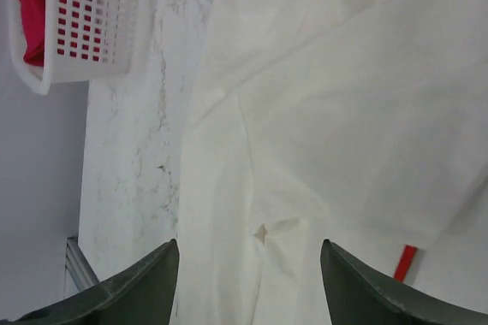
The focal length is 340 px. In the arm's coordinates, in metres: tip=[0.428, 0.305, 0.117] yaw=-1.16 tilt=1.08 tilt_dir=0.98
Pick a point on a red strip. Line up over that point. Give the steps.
Red strip: pixel (406, 260)
Spot straight below the gripper: (359, 231)
Offset right in the image ≈ 0.032 m
Offset up in the image ≈ -0.014 m
Image right, in the arm's axes = (cos(yaw), sin(yaw)) = (cos(-1.16), sin(-1.16)) = (0.399, -0.917)
Image up, in the arm's axes = (-sin(yaw), cos(yaw)) = (0.917, 0.399)
Move = offset right × image right + offset up × image up = 0.032 × (0.399, -0.917) + (-0.014) × (0.917, 0.399) = (0.000, -0.035) m
Goal = tip + move = (0.428, 0.305) + (0.000, -0.035) = (0.428, 0.270) m
Length of the move = √(0.000² + (-0.035)²) = 0.035 m
Lined up already (within 0.02 m)? 0.035 ≥ 0.02, so no
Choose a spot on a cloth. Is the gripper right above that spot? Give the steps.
Cloth: pixel (353, 117)
Spot straight below the gripper: (359, 231)
Offset right in the image ≈ -0.003 m
Offset up in the image ≈ 0.074 m
Image right, in the arm's axes = (cos(yaw), sin(yaw)) = (cos(-1.16), sin(-1.16)) = (0.399, -0.917)
Image up, in the arm's axes = (-sin(yaw), cos(yaw)) = (0.917, 0.399)
Move = offset right × image right + offset up × image up = -0.003 × (0.399, -0.917) + 0.074 × (0.917, 0.399) = (0.067, 0.032) m
Goal = tip + move = (0.428, 0.305) + (0.067, 0.032) = (0.495, 0.337) m
Length of the move = √(0.067² + 0.032²) = 0.074 m
Lined up (within 0.02 m)? 0.074 ≥ 0.02, so no
